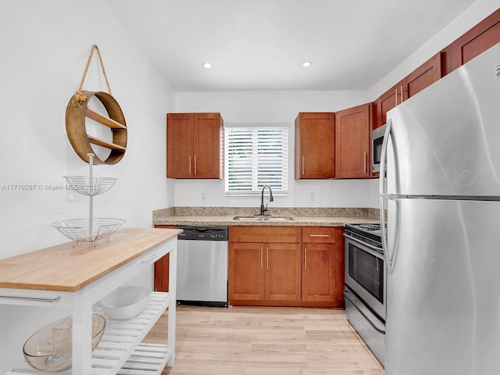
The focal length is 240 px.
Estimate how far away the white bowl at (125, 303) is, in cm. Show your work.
Edge pixels: (101, 309), (151, 293)
Physical size ~ 34.3 cm
Apparent size = sqrt((151 - 101)**2 + (309 - 293)**2) = 52 px
Depth = focal length * physical size / apparent size = 240 * 34.3 / 52 = 158.3 cm
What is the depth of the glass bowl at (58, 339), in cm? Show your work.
Edge pixels: (26, 360), (106, 320)
Physical size ~ 38.9 cm
Apparent size = sqrt((106 - 26)**2 + (360 - 320)**2) = 89 px
Depth = focal length * physical size / apparent size = 240 * 38.9 / 89 = 104.9 cm
